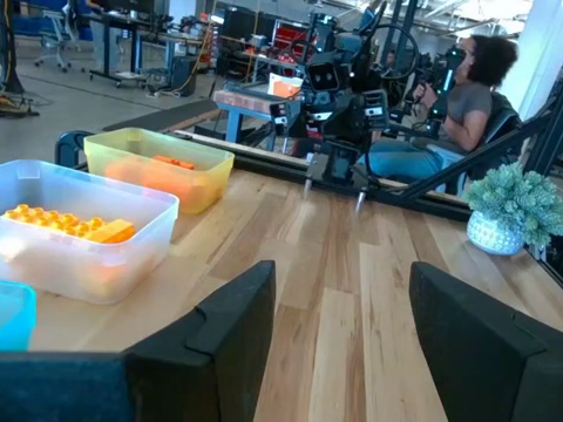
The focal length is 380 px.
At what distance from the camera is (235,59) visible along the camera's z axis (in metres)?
4.050

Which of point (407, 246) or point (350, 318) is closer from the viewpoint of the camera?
point (350, 318)

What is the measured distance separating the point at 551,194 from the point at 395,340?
0.381 m

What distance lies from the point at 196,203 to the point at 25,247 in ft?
0.772

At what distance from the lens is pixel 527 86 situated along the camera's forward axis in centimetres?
314.3

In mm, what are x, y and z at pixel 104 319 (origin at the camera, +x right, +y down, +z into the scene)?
(-148, 92, 332)

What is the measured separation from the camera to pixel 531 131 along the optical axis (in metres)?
0.672

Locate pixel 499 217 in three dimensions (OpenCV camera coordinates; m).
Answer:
(0.345, 0.010, 0.571)

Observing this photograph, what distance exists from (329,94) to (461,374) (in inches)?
21.81

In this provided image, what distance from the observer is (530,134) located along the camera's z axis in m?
0.673

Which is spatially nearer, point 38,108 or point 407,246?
point 407,246

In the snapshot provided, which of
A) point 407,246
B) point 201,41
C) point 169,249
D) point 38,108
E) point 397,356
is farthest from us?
point 201,41

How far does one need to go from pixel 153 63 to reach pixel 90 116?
130.6 cm

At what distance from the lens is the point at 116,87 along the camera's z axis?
4.450m

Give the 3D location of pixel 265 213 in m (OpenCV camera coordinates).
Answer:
(-0.023, 0.005, 0.597)

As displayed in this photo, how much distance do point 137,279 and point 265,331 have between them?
31.9 cm

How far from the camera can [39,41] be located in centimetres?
434.6

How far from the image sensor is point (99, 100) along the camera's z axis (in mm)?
4044

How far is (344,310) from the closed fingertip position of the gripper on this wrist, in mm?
309

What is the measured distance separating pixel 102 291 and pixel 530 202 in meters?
0.581

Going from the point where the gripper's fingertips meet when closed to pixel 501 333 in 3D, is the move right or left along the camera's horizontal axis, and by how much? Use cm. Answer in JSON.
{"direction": "right", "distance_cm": 1.9}

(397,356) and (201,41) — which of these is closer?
(397,356)

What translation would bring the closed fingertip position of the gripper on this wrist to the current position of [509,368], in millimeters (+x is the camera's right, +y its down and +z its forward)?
(18, 6, -49)

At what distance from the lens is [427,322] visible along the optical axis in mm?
90

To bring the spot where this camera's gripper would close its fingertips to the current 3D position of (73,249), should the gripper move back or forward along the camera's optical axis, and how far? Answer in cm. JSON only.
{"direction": "forward", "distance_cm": 21.4}

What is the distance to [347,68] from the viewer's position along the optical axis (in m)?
0.565

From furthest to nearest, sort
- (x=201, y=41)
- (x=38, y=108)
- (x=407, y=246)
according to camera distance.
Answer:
1. (x=201, y=41)
2. (x=38, y=108)
3. (x=407, y=246)
